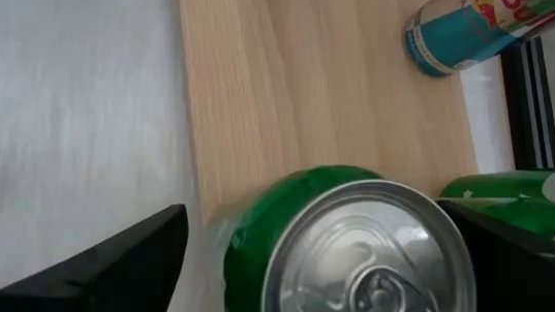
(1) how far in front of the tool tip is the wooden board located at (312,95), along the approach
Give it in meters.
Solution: 0.118 m more.
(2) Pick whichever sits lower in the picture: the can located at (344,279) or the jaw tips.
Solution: In the picture, the can located at (344,279) appears lower than the jaw tips.
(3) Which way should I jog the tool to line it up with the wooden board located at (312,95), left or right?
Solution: I'd say right.
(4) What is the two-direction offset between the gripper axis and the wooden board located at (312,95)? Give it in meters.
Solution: It's 0.011 m right and 0.024 m up in the gripper's frame.
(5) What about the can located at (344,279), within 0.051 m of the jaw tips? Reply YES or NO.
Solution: YES
